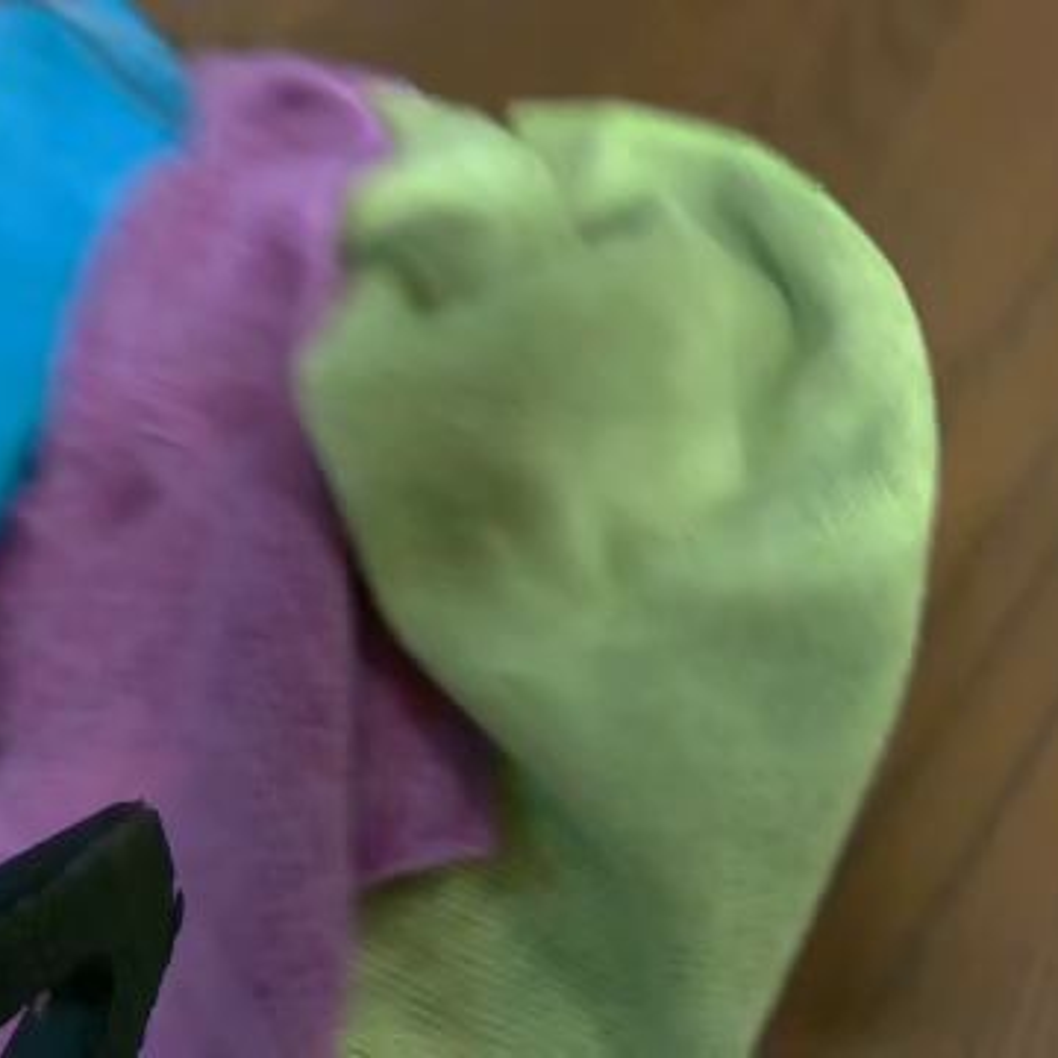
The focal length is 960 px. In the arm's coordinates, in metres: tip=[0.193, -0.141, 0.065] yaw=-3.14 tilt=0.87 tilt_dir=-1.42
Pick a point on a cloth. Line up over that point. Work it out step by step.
Cloth: at (618, 412)
Where the gripper would land: (689, 908)
Gap right in the picture ≈ -0.009 m
Gap up in the picture ≈ 0.083 m
Picture right, in the arm's axes = (cos(yaw), sin(yaw)) = (cos(-3.14), sin(-3.14)) = (-1.000, -0.002)
Picture up, in the arm's axes = (-sin(yaw), cos(yaw)) = (0.002, -1.000)
Move = gap right * picture right + gap up * picture up = -0.009 * (-1.000, -0.002) + 0.083 * (0.002, -1.000) = (0.009, -0.083) m
Goal = tip + move = (0.193, -0.141) + (0.009, -0.083) = (0.202, -0.224) m
Length of the move = sqrt(0.009^2 + (-0.083)^2) = 0.083 m
Lined up before moving (within 0.02 m)? 0.083 >= 0.02, so no
